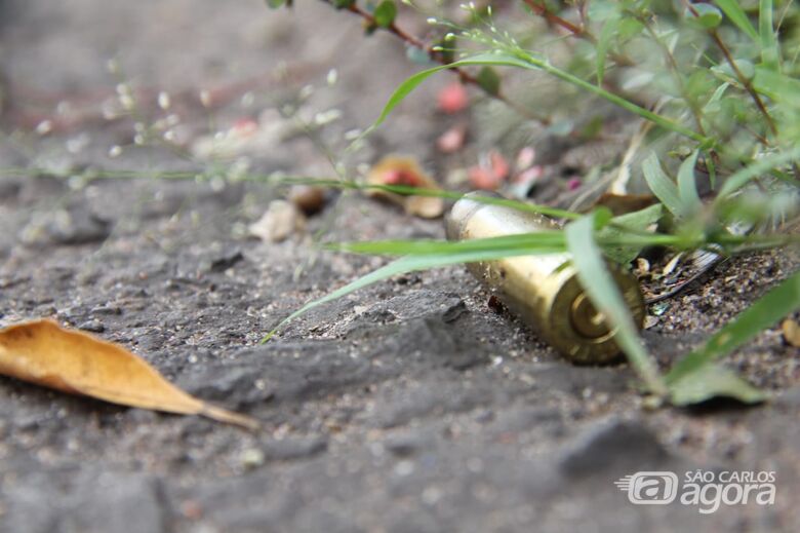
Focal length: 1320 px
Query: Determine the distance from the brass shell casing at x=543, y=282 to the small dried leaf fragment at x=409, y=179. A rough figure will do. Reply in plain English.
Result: I'd say 7 centimeters.
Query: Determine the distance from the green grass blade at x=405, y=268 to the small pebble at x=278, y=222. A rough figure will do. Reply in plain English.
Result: I'd say 7 centimeters.
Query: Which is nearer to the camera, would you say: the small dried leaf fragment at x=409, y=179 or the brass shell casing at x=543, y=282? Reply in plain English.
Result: The brass shell casing is closer.
